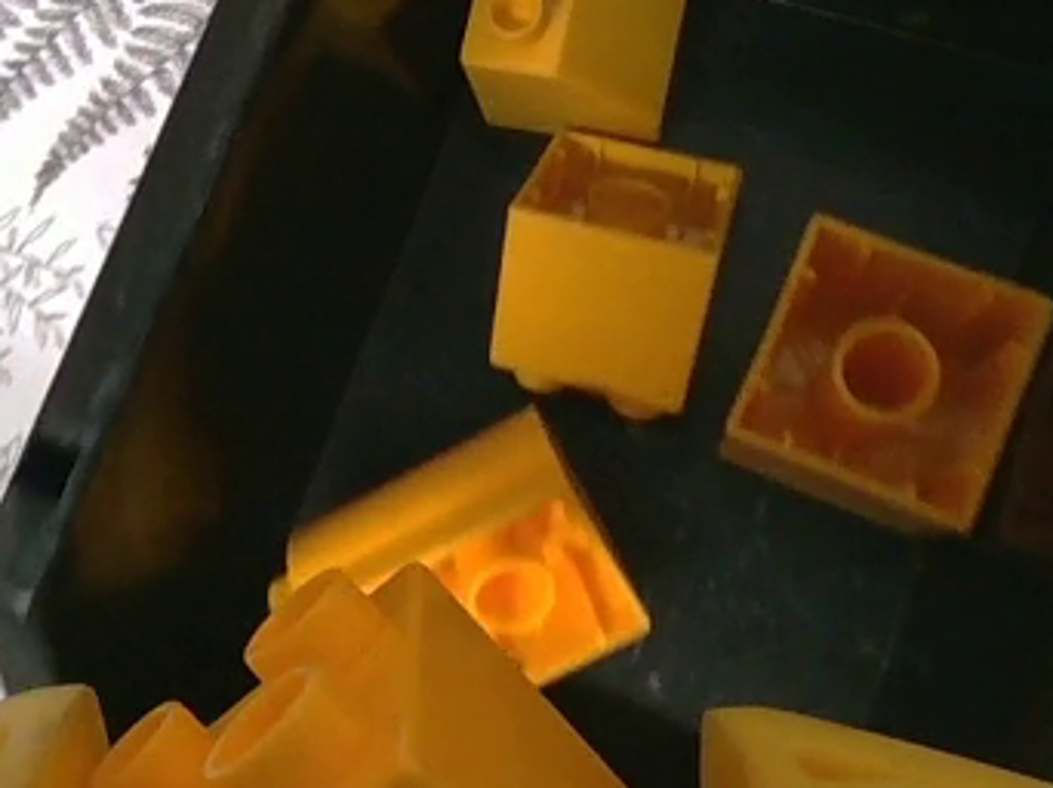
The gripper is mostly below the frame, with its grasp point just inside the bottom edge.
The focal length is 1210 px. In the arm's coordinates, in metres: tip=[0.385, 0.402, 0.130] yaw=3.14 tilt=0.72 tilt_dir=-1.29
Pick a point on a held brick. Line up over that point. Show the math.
Held brick: pixel (284, 780)
Going straight down, the gripper lands at: (415, 758)
Error right in the picture ≈ -0.002 m
Error up in the picture ≈ 0.002 m
Picture right, in the arm's axes = (cos(yaw), sin(yaw)) = (cos(3.14), sin(3.14)) = (-1.000, 0.002)
Picture up, in the arm's axes = (-sin(yaw), cos(yaw)) = (-0.002, -1.000)
Move = error right · picture right + error up · picture up = -0.002 · (-1.000, 0.002) + 0.002 · (-0.002, -1.000) = (0.002, -0.002) m
Goal = tip + move = (0.385, 0.402) + (0.002, -0.002) = (0.387, 0.400) m
Length of the move = √(0.002² + (-0.002)²) = 0.003 m
Lined up already (within 0.02 m)? 0.003 < 0.02, so yes
